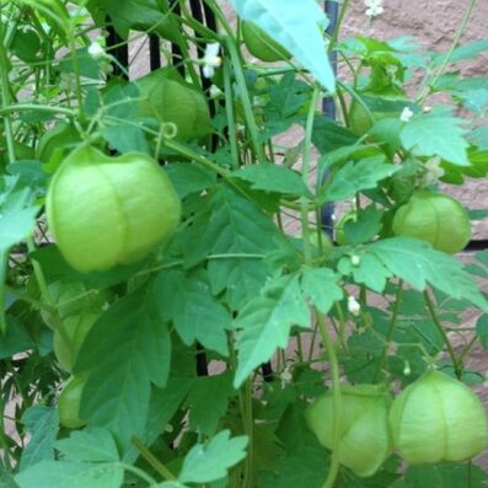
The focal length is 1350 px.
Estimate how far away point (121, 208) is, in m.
0.320
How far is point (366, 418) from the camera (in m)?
0.377
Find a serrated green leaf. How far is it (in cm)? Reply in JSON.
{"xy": [123, 365], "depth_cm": 36.3}
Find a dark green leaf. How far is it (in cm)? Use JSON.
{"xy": [268, 323], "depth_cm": 32.9}
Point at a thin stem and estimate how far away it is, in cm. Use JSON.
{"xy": [336, 432], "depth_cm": 36.6}
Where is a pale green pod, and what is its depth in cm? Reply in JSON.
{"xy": [110, 208], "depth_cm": 32.0}
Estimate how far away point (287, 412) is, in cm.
43.7
